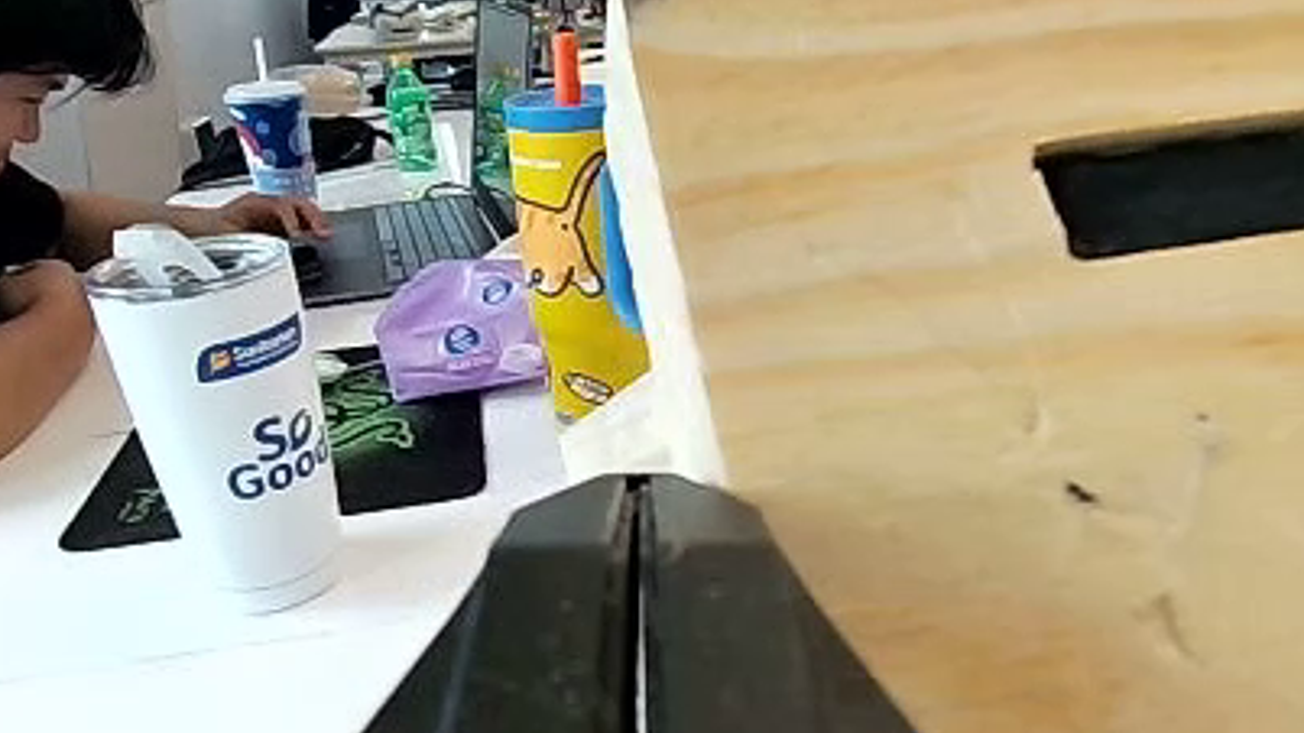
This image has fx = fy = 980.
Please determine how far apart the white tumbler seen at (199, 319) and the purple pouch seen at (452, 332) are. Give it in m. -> 0.271 m
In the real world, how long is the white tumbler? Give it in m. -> 0.183 m
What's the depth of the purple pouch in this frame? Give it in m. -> 0.677 m
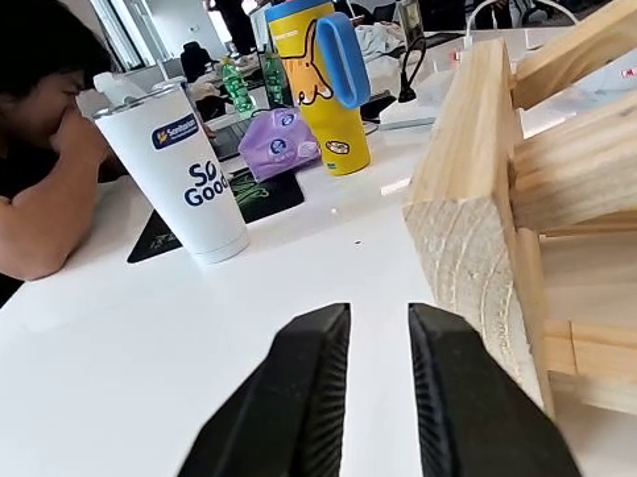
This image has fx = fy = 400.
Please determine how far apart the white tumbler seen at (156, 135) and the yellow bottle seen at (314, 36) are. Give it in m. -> 0.229 m
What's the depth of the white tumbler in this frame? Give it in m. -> 0.363 m
